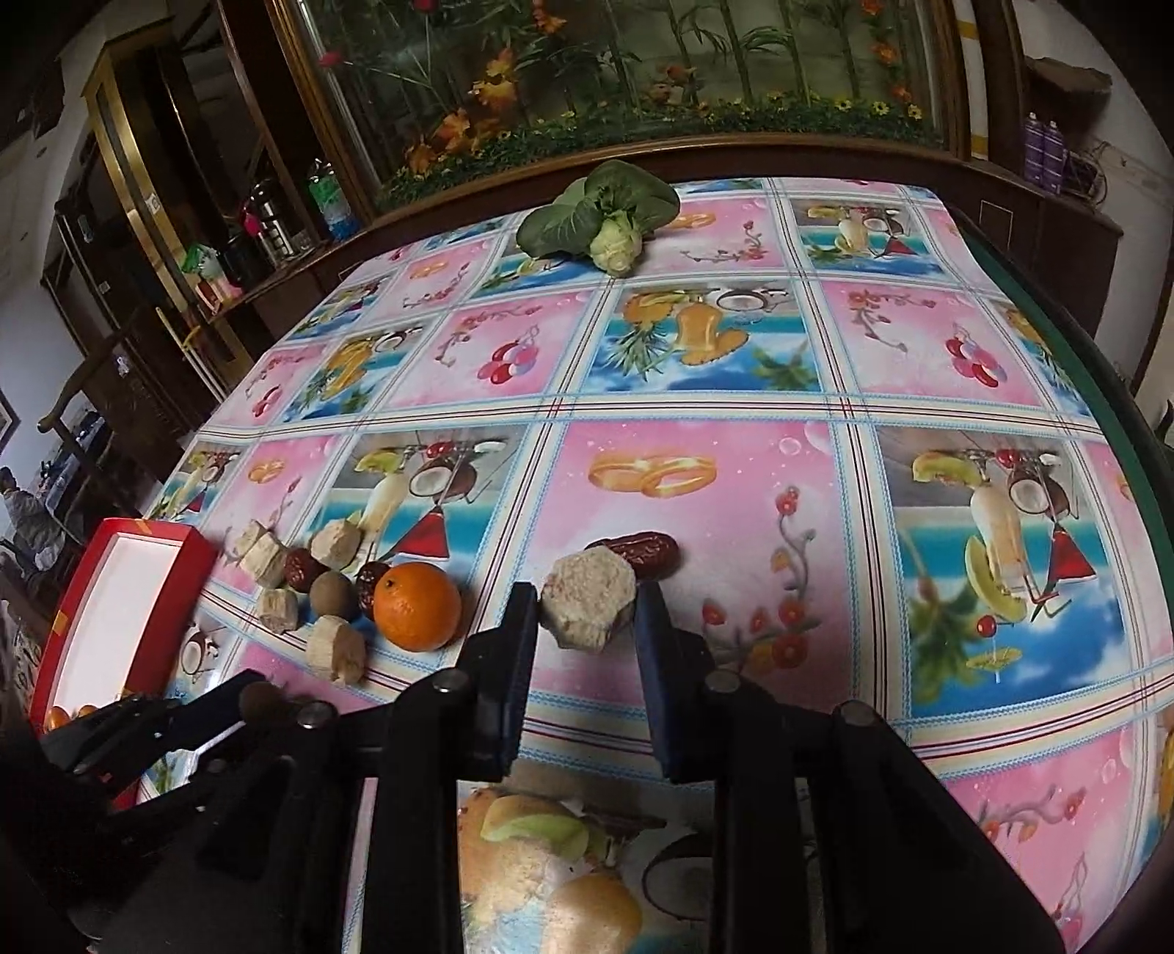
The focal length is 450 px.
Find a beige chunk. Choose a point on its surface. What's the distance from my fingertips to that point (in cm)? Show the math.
Where the fingertips would meet: pixel (586, 608), depth ≈ 12.9 cm
Beige chunk: pixel (588, 591), depth ≈ 11.2 cm
Ahead = object depth - fingertip depth = 11.2 - 12.9 = -1.7 cm
Right of the fingertips ≈ 0.1 cm
Down from the fingertips ≈ -0.9 cm
Total distance = sqrt(ahead^2 + right^2 + down^2) = sqrt((-1.7)^2 + 0.1^2 + (-0.9)^2) = 1.9 cm
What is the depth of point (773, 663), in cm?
12.4
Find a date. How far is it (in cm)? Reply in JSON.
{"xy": [654, 555], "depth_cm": 14.7}
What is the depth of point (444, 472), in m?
0.219
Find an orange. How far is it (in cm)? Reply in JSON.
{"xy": [417, 601], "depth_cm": 14.2}
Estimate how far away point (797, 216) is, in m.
0.315
